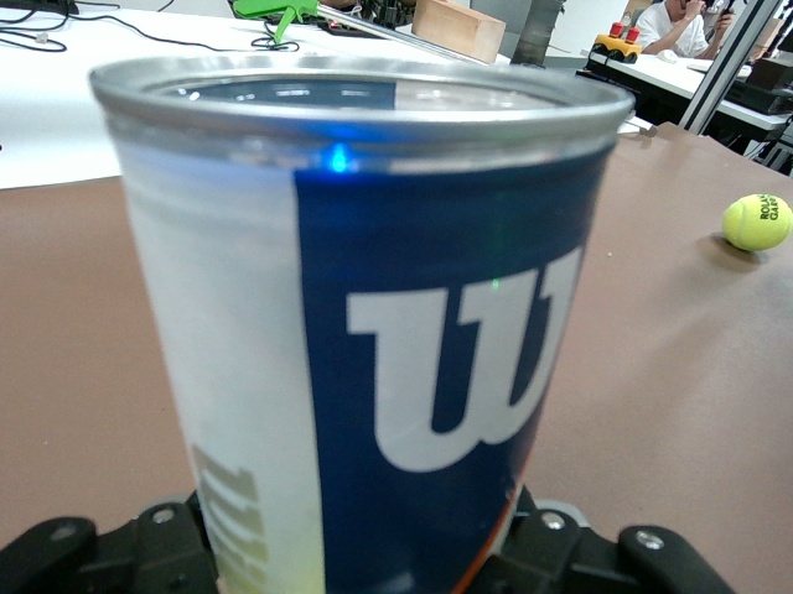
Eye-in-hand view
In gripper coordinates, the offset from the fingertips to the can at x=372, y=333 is 0.7 centimeters right, 6.6 centimeters up and 9.2 centimeters back.
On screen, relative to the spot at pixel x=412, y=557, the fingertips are higher.
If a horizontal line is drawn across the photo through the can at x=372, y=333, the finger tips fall below it.
